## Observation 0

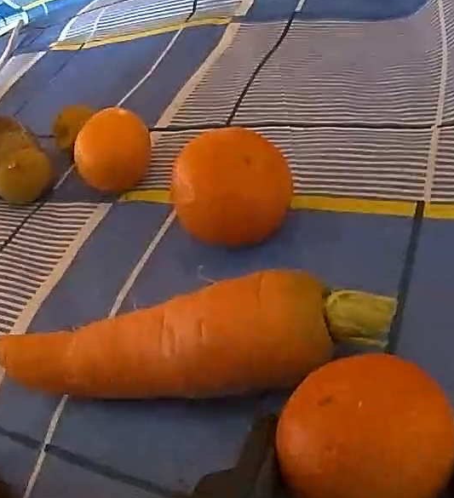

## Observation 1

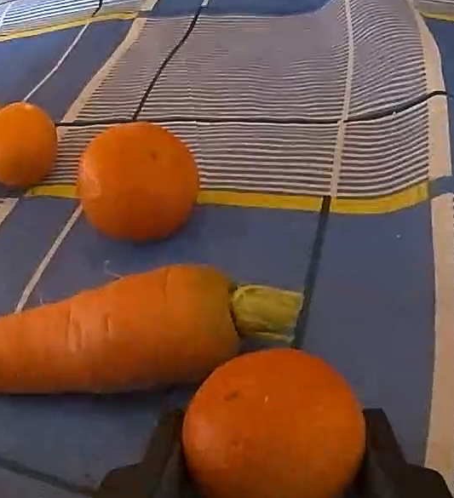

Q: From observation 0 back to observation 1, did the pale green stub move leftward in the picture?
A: yes
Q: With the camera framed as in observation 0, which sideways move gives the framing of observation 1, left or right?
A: right
